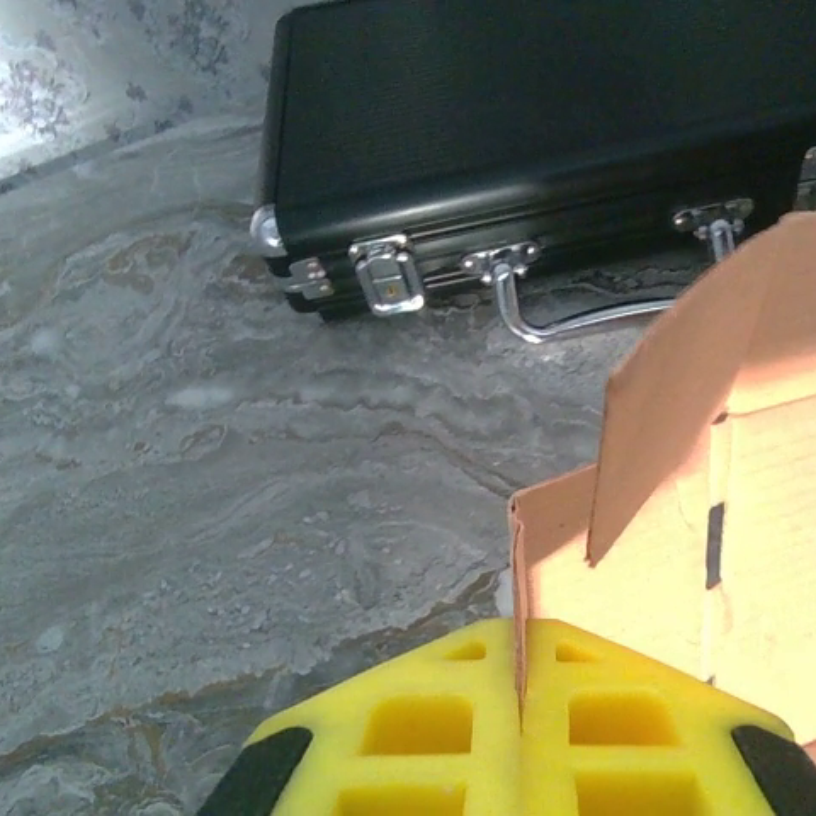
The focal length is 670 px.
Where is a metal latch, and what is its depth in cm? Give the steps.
Position in the image: (391, 284)
Endpoints: (361, 286), (415, 266)
Size in pixels = sqrt((415 - 361)^2 + (286 - 266)^2) = 58 px
Actual size: about 2.6 cm
Depth = focal length * actual size / size in pixels = 670 * 2.6 / 58 = 30.0 cm
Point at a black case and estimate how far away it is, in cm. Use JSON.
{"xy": [441, 131], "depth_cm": 29.3}
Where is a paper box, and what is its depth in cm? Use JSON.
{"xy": [803, 522], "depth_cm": 13.7}
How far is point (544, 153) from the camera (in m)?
0.275
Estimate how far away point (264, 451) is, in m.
0.287
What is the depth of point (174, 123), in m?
0.475
